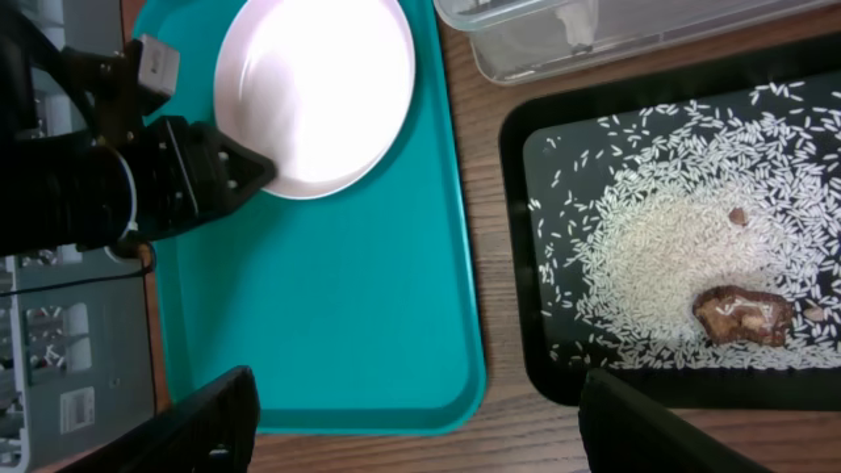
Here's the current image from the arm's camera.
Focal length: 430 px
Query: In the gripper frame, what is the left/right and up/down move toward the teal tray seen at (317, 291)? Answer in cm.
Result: Left 8.5 cm; down 11.9 cm
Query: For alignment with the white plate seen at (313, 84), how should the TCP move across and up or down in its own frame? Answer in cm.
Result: Left 8.7 cm; up 3.8 cm
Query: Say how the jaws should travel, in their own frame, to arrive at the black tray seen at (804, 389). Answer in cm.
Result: Right 22.1 cm; down 11.0 cm; forward 11.3 cm
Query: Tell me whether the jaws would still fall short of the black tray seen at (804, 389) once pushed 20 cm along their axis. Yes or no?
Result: No
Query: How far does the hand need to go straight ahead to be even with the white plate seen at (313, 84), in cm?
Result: 29.8 cm
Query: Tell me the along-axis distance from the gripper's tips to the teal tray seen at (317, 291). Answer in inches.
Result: 9.1 in
